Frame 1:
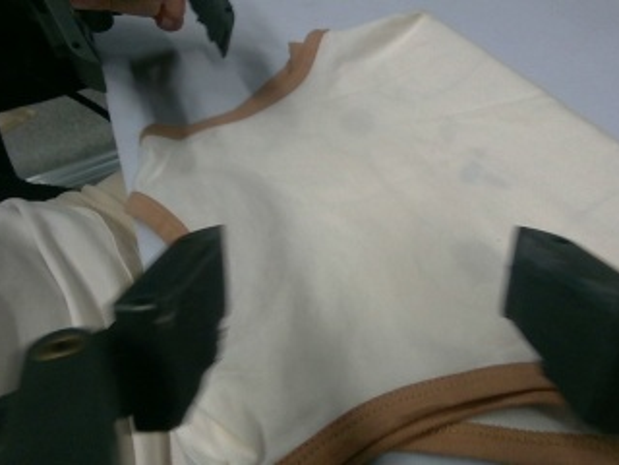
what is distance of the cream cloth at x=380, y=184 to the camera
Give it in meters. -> 0.212 metres
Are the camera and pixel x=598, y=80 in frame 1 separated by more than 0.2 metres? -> Yes
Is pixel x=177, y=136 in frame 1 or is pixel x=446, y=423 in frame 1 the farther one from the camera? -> Pixel x=177, y=136 in frame 1
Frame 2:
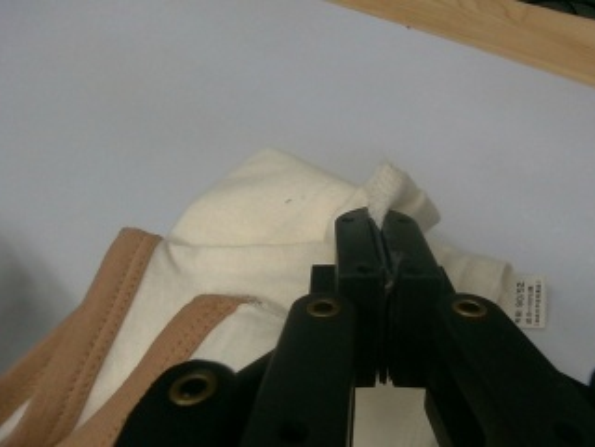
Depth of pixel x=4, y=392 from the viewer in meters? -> 0.166 metres
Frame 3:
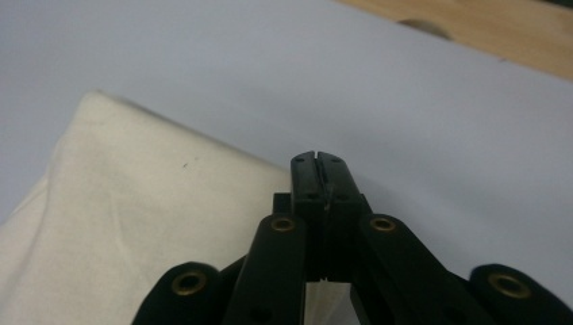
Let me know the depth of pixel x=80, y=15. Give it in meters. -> 0.196 metres
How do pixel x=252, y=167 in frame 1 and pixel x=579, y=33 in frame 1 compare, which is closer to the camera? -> Pixel x=252, y=167 in frame 1
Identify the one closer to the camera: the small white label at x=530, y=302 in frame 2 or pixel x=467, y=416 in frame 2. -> Pixel x=467, y=416 in frame 2
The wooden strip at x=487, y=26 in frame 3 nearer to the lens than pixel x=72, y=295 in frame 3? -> No
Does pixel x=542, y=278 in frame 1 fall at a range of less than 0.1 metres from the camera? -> Yes
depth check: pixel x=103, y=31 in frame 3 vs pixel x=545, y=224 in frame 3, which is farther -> Pixel x=103, y=31 in frame 3
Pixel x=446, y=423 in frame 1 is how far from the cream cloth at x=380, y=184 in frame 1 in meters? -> 0.115 metres
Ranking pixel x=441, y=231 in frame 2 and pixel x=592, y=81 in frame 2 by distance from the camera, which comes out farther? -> Pixel x=592, y=81 in frame 2
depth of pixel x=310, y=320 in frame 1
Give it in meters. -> 0.168 metres
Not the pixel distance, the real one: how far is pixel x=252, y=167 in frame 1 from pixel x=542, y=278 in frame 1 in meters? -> 0.175 metres
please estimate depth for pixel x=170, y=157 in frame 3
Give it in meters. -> 0.146 metres
